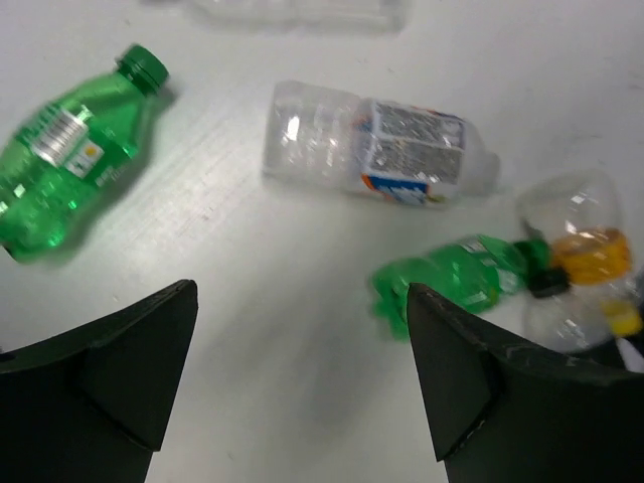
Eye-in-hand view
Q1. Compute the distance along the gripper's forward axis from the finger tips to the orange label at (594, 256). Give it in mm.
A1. 113 millimeters.

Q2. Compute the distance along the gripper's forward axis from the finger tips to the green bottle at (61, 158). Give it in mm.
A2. 106 millimeters.

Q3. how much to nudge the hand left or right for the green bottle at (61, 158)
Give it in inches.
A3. Left: 5.8 inches.

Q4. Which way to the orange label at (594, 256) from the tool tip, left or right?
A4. Right.

